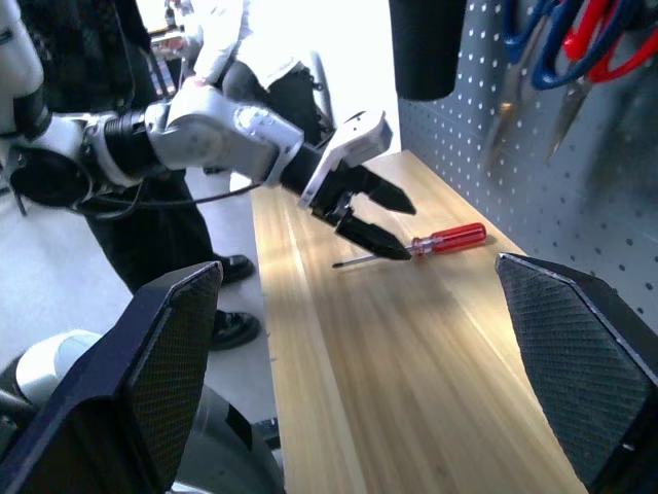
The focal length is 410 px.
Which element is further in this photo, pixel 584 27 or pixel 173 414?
pixel 584 27

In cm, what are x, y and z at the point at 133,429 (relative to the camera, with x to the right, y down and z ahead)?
(-2.9, 2.8, 6.0)

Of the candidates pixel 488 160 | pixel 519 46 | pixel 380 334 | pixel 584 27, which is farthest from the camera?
pixel 488 160

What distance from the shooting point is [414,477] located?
27.2cm

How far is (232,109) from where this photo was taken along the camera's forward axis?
35.5 centimetres

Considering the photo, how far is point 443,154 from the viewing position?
61.6 cm

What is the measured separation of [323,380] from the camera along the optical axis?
353mm

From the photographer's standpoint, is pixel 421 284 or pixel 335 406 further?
pixel 421 284

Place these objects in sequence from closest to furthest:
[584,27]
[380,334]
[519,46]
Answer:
1. [584,27]
2. [519,46]
3. [380,334]

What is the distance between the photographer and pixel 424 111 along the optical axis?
638mm

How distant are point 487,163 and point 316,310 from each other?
27.6 centimetres

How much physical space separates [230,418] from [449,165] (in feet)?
1.509

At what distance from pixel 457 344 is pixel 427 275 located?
10.1 centimetres

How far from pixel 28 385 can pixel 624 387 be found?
0.424m

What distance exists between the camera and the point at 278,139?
36.4 centimetres

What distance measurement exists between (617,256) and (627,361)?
33.7cm

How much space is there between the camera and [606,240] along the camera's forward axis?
0.339 m

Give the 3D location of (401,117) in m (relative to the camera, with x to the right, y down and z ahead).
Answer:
(0.147, -0.241, 0.762)

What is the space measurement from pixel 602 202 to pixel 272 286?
33.6cm

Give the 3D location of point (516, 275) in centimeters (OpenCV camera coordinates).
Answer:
(4.5, 0.7, 9.5)

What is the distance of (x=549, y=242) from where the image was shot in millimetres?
419

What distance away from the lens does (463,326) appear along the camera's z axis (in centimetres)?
37.4

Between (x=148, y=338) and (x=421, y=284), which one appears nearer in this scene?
(x=148, y=338)
